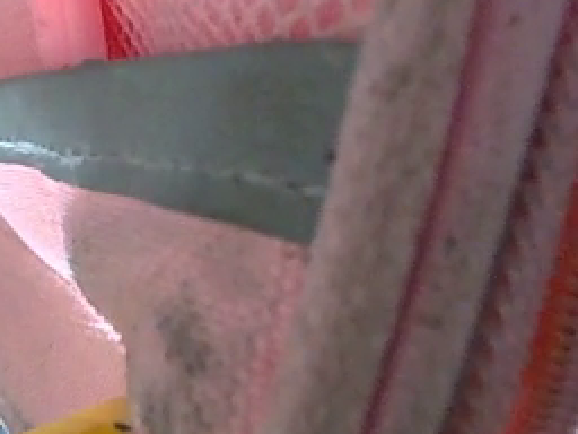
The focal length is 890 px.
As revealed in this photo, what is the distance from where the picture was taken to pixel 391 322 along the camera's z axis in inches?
2.35

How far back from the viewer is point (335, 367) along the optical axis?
0.193 ft

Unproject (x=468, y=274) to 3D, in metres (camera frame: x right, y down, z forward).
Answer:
(0.012, 0.004, 0.061)

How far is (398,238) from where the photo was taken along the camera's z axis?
0.058 metres

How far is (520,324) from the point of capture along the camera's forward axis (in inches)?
2.59

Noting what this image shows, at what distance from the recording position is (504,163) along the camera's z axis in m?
0.060

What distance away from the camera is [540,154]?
0.063 metres

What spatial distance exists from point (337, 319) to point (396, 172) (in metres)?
0.010

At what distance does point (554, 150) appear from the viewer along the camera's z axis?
0.206 feet

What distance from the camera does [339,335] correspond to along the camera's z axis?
0.059 m

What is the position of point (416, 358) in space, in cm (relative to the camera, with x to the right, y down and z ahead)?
(0.8, 0.9, 6.1)

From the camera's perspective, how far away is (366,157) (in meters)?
0.057

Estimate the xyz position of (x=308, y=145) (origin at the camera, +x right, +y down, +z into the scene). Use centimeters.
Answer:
(0.1, -0.5, 6.0)
